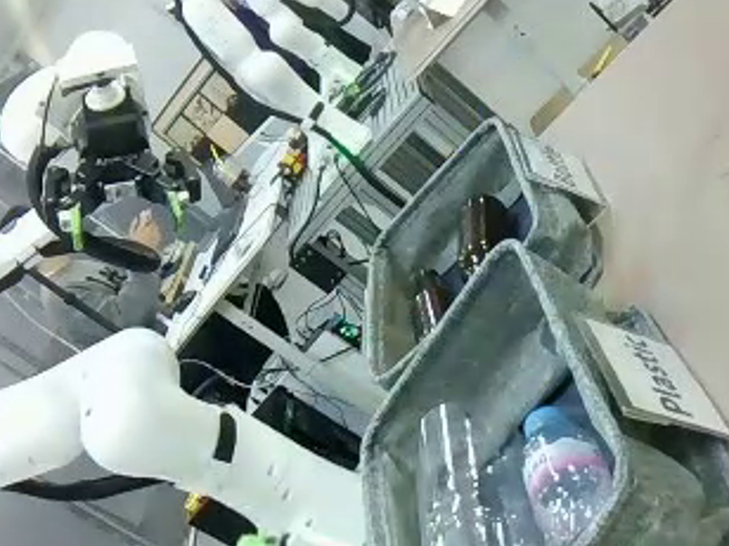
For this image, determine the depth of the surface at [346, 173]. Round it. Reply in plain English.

Measured from the camera, the surface at [346, 173] is 2.4 m away.

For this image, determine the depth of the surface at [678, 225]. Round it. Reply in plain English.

Measured from the camera, the surface at [678, 225] is 0.7 m away.

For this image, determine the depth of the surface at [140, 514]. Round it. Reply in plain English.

Measured from the camera, the surface at [140, 514] is 3.9 m away.

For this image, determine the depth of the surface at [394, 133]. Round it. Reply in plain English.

Measured from the camera, the surface at [394, 133] is 2.3 m away.

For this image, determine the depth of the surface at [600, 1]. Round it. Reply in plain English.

Measured from the camera, the surface at [600, 1] is 3.1 m away.

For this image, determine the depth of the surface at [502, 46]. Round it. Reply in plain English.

Measured from the camera, the surface at [502, 46] is 3.3 m away.

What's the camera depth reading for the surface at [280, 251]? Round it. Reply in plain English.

The surface at [280, 251] has a depth from the camera of 2.7 m.

